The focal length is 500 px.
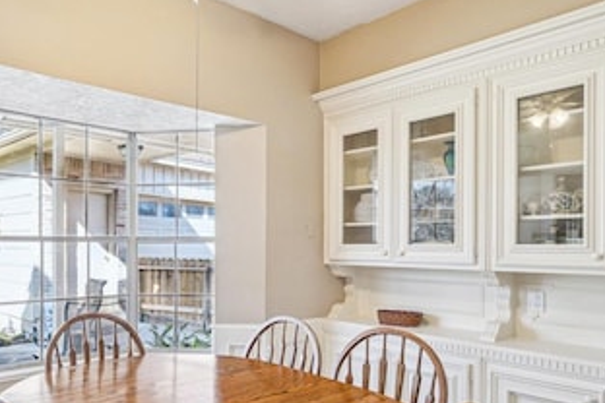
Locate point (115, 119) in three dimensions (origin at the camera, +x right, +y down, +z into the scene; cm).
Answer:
(-120, -51, 312)

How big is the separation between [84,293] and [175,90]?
4.73 feet

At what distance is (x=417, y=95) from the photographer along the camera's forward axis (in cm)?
325

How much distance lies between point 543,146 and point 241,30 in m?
1.90

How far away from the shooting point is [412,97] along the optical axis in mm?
3280

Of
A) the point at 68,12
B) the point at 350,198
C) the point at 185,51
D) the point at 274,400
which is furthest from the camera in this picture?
the point at 350,198

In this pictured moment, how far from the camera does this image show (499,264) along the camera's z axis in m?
2.84

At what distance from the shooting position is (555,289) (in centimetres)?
291

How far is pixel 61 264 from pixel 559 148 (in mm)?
2920

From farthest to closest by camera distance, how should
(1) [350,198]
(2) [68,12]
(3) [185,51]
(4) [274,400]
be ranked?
(1) [350,198] > (3) [185,51] > (2) [68,12] > (4) [274,400]

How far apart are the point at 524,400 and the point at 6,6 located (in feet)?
10.3

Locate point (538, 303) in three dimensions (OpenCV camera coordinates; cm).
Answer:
(130, 59, 296)

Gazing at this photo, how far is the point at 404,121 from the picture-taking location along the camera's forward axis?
3301 mm

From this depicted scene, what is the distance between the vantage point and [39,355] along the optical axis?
2.90 meters

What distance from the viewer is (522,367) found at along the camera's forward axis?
8.64 ft

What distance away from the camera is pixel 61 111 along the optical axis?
2897 mm

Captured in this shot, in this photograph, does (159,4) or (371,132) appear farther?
(371,132)

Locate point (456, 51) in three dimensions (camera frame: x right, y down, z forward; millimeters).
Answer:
(830, -817, 3024)

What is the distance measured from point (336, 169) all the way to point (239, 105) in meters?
0.84

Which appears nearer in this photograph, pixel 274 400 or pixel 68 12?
pixel 274 400

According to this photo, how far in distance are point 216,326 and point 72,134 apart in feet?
5.16

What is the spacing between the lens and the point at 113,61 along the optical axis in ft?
8.65
